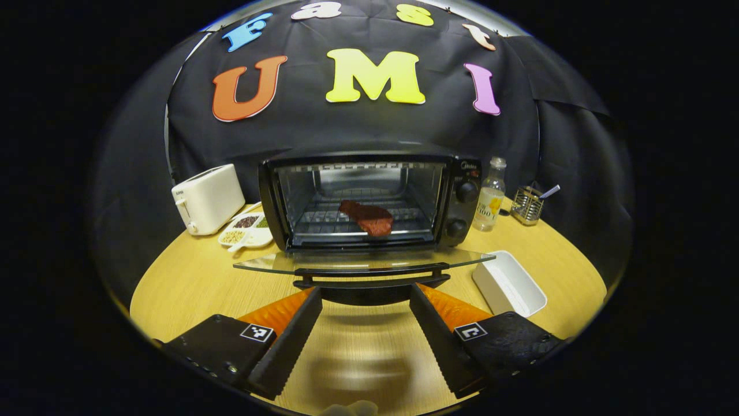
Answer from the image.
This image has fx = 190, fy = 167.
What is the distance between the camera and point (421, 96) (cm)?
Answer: about 48.6 cm
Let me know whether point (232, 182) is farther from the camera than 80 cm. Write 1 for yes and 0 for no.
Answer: 0
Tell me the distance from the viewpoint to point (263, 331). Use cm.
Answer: about 6.2 cm
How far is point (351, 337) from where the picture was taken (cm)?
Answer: about 16.8 cm
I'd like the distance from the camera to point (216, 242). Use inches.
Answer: about 12.6 in
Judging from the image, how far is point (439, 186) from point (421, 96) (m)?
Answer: about 0.470 m
